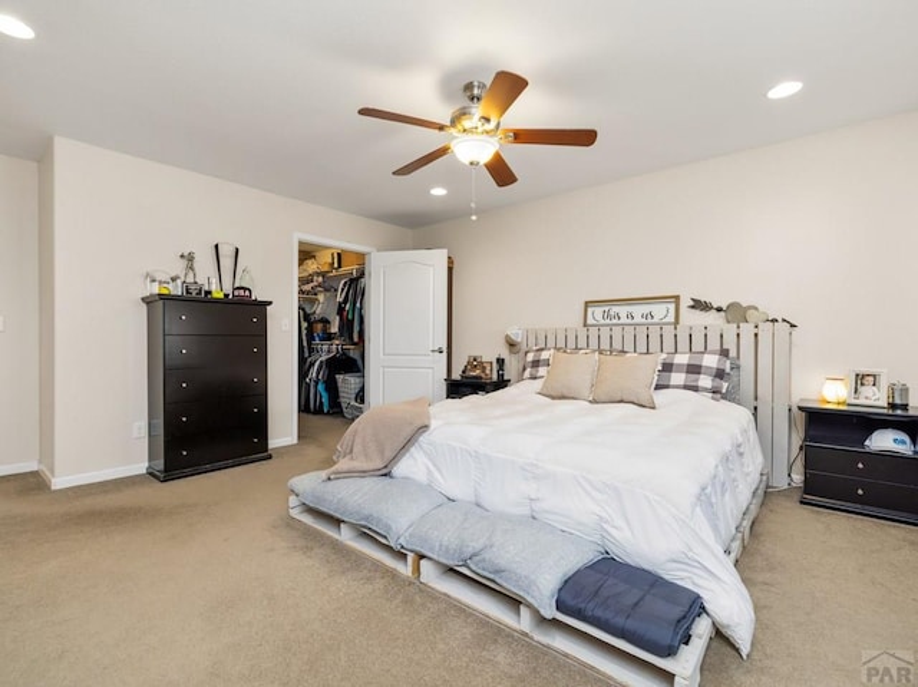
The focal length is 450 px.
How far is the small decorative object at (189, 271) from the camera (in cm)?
378.3
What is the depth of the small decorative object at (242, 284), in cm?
407.8
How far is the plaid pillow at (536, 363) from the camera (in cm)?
402.7
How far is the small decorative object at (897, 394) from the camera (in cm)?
272.9
